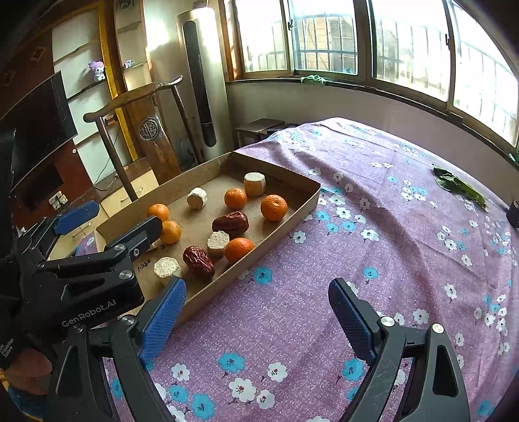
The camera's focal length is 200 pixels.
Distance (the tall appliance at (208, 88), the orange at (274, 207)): 177.7cm
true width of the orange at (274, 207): 3.6cm
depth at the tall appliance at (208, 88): 147.6cm
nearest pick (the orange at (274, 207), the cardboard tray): the orange
